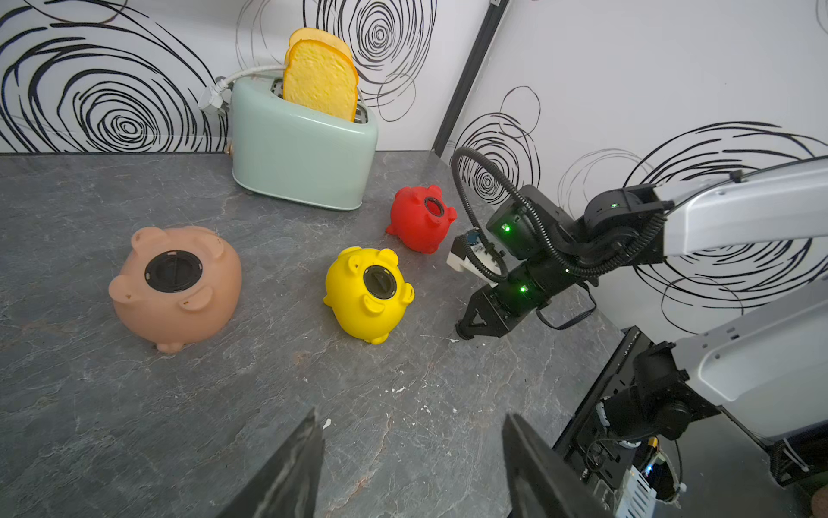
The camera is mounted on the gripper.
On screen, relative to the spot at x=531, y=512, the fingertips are higher.
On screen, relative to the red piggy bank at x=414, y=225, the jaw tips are lower.
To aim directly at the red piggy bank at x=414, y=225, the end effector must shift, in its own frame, down.
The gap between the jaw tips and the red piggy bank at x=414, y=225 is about 43 cm.
